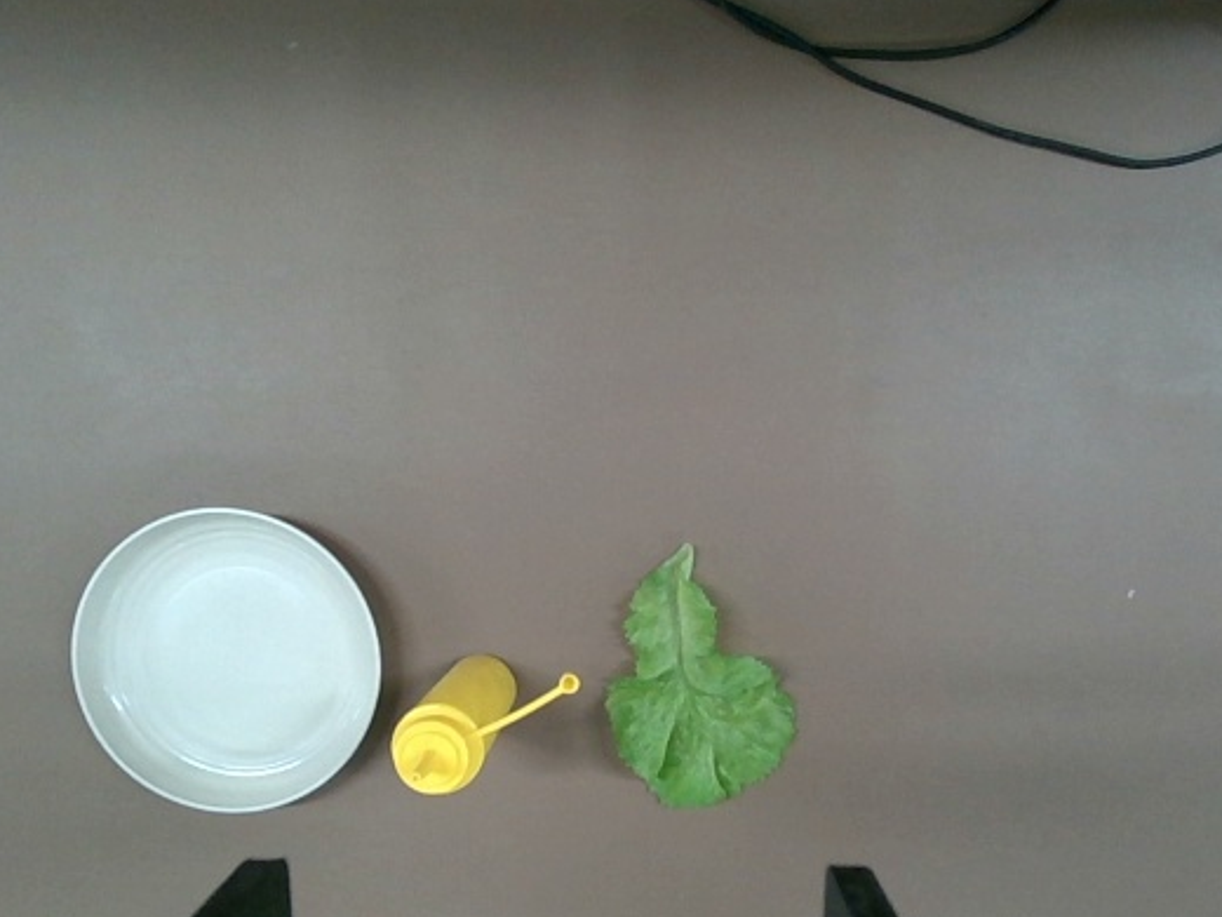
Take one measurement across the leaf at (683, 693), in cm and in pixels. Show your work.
Physical span ≈ 14.0 cm
Opposite edges: (630, 611), (744, 786)
Span in pixels = sqrt((744 - 630)^2 + (786 - 611)^2) = 209 px
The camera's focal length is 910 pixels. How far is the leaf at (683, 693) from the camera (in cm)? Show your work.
Distance from the camera = focal length * physical span / span in pixels = 910 * 14.0 / 209 = 61.0 cm
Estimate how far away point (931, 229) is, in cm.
57.6
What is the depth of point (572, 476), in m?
0.592
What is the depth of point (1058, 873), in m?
0.618
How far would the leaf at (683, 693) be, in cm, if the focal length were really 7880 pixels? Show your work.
Distance from the camera = focal length * physical span / span in pixels = 7880 * 14.0 / 209 = 527.8 cm
